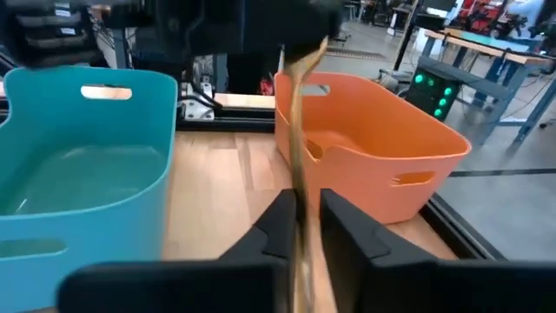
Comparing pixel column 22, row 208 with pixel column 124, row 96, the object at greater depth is pixel column 124, row 96.
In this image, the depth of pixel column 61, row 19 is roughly 32 cm.
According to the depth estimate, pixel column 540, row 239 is 171 cm from the camera.
